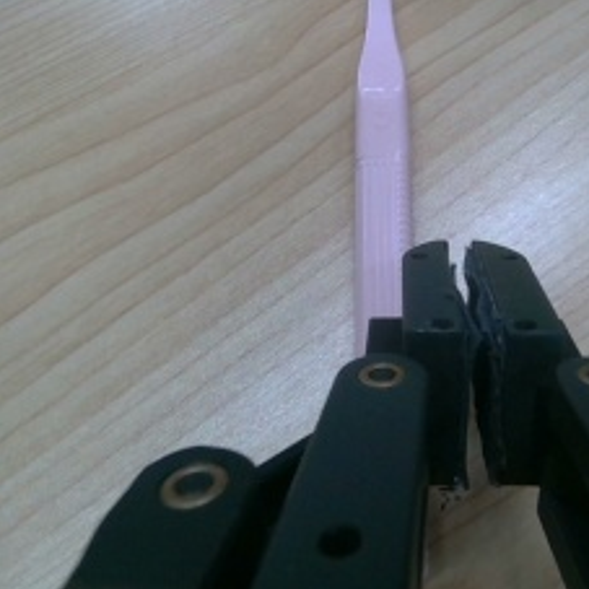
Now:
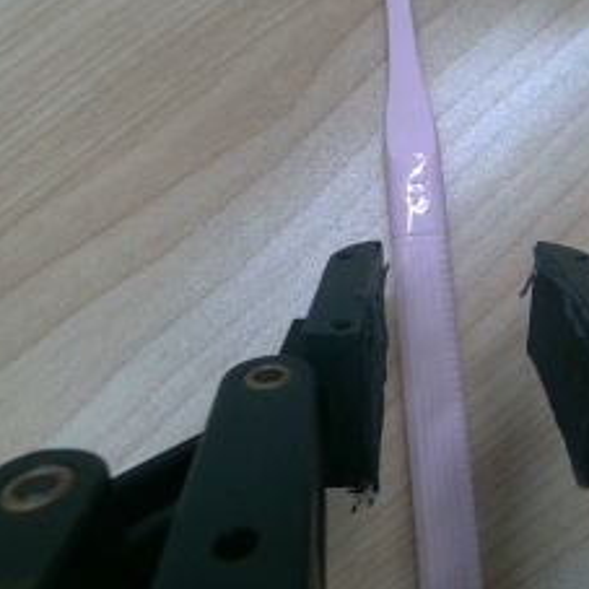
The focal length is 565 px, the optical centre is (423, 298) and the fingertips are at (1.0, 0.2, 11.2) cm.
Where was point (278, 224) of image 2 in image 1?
[252, 153]
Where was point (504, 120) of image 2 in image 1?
[471, 81]
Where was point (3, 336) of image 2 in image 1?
out of view
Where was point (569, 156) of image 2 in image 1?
[532, 113]
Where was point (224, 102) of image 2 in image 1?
[214, 56]
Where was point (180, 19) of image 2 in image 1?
out of view
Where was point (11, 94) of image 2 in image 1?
[21, 40]
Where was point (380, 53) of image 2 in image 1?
[360, 25]
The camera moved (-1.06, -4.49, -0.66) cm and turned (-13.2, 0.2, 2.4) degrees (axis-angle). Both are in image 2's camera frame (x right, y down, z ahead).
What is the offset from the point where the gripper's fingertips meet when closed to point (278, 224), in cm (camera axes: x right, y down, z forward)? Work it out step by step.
In image 1: (252, 153)
Lens distortion: small
Corrected for the turn = (252, 153) rotated by (13.2, -0.2, -2.4) degrees = (225, 11)
Parallax in y = 11 - 224 = -213 px
Pixels from centre = 11 - 298 = -287 px
Depth = (focal length * move down - pixels from centre * move ahead) / parallax = (565 * (-4.49) - (-287) * (-0.66)) / (-213) = (-2536.85 - 189.42) / (-213) = -2726.27 / (-213) = 12.8 cm
Right of the camera = (x - centre x) * depth / focal length = (278 - 423) * 12.8 / 565 = -3.3 cm
Down from the camera = (y - centre y) * depth / focal length = (224 - 298) * 12.8 / 565 = -1.7 cm
Offset = (right, down, depth) - fingertips = (-3.3, -1.7, 12.8) - (1.0, 0.2, 11.2) = (-4.3, -1.9, 1.6) cm
Between the fingers? no
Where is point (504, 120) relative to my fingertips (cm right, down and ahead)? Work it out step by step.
In image 1: (471, 81)
Lens distortion: small
Corrected for the turn = (471, 81) rotated by (13.2, -0.2, -2.4) degrees = (462, -88)
Parallax in y = -88 - 120 = -208 px
Pixels from centre = -88 - 298 = -386 px
Depth = (focal length * move down - pixels from centre * move ahead) / parallax = (565 * (-4.49) - (-386) * (-0.66)) / (-208) = (-2536.85 - 254.76) / (-208) = -2791.61 / (-208) = 13.4 cm
Right of the camera = (x - centre x) * depth / focal length = (504 - 423) * 13.4 / 565 = 1.9 cm
Down from the camera = (y - centre y) * depth / focal length = (120 - 298) * 13.4 / 565 = -4.2 cm
Offset = (right, down, depth) - fingertips = (1.9, -4.2, 13.4) - (1.0, 0.2, 11.2) = (0.9, -4.4, 2.2) cm
Between the fingers? no
